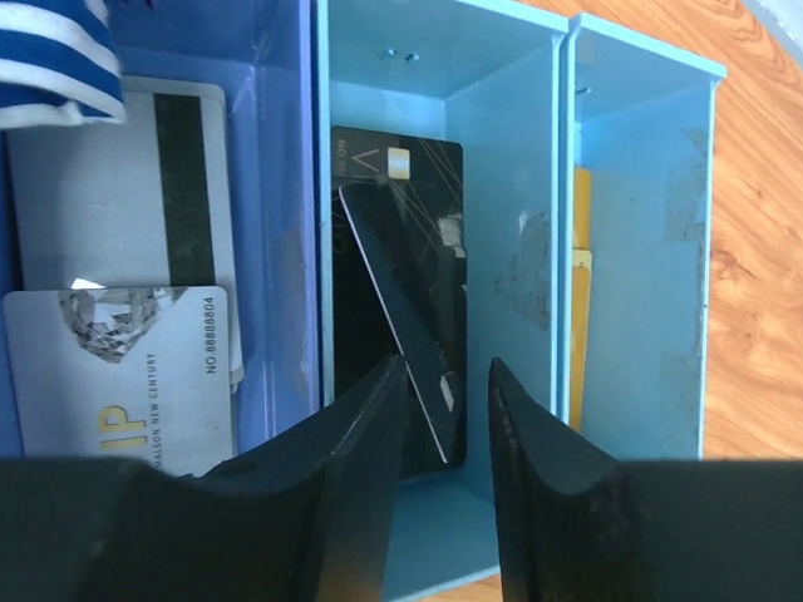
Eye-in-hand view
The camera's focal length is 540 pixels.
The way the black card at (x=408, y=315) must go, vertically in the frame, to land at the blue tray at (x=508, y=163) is up.
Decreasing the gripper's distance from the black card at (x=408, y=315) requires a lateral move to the left.
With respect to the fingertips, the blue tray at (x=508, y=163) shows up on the right side of the frame.
